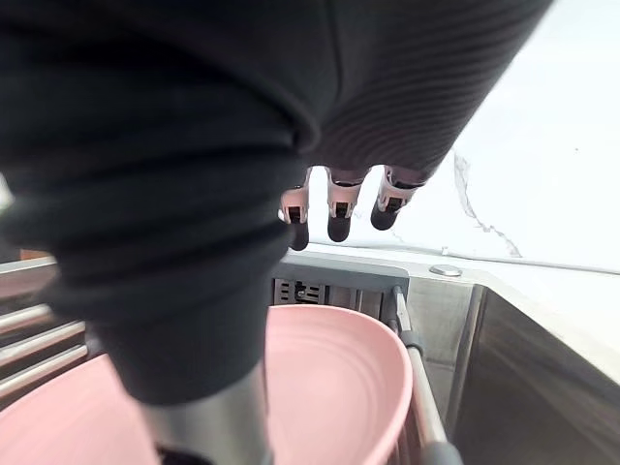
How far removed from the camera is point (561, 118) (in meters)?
0.319

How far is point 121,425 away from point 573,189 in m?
0.468

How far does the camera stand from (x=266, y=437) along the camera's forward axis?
0.086 metres

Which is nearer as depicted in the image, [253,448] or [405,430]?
[253,448]

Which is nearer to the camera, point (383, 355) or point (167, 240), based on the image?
point (167, 240)

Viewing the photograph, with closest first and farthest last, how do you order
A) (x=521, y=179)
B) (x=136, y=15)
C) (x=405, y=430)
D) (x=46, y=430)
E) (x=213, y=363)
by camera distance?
(x=136, y=15) < (x=213, y=363) < (x=405, y=430) < (x=46, y=430) < (x=521, y=179)

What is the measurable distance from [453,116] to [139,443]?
0.635ft

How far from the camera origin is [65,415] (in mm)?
143

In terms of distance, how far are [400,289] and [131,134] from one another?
0.227m

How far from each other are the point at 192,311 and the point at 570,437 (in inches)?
6.98

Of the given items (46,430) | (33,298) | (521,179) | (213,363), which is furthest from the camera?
(521,179)

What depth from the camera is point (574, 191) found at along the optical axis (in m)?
0.331

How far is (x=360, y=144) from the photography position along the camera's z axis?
80mm

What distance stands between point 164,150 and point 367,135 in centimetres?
5.1

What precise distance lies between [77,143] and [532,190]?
0.426 meters

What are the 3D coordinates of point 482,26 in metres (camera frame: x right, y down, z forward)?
(0.032, -0.039, 0.051)

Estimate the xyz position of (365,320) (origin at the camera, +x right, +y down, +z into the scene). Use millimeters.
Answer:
(39, 47, 181)

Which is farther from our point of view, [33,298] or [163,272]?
[33,298]

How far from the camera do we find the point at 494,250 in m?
0.363

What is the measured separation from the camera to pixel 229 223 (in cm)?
5.7

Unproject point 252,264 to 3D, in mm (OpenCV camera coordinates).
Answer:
(-11, 4, 62)

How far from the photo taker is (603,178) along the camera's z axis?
32.2 centimetres

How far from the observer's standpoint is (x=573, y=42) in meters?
0.302
